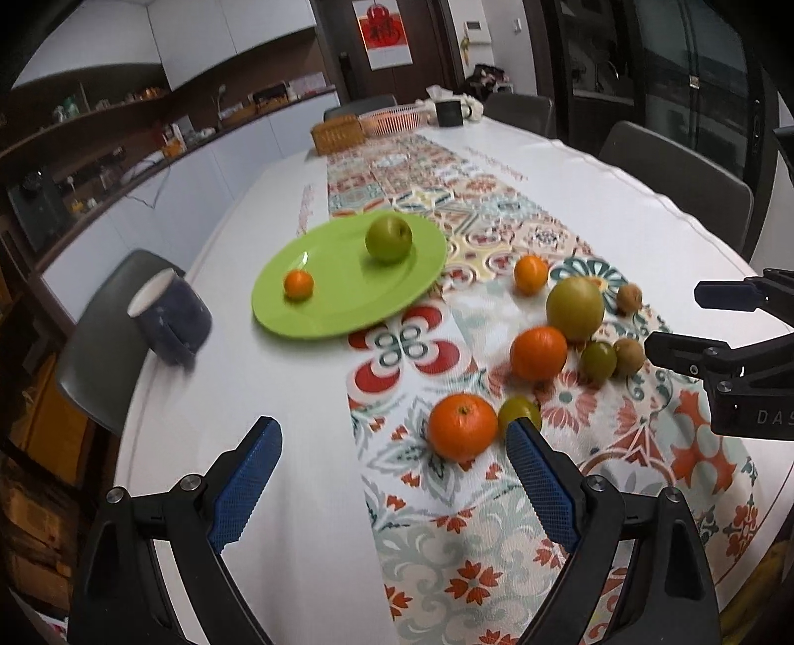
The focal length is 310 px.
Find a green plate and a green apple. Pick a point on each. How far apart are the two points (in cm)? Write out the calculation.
Green plate: pixel (357, 292), depth ≈ 30.0 cm
Green apple: pixel (390, 238), depth ≈ 28.8 cm
Offset in the image plane ≈ 6.2 cm
Depth offset = 30.0 - 28.8 = 1.2 cm
Straight-line distance = √(offset in the image plane² + depth offset²) = √(6.2² + 1.2²) = 6.3 cm
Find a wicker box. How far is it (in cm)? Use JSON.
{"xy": [340, 133], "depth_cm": 78.5}
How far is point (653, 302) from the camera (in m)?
0.21
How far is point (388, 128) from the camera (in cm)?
83.8
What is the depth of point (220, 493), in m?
0.07
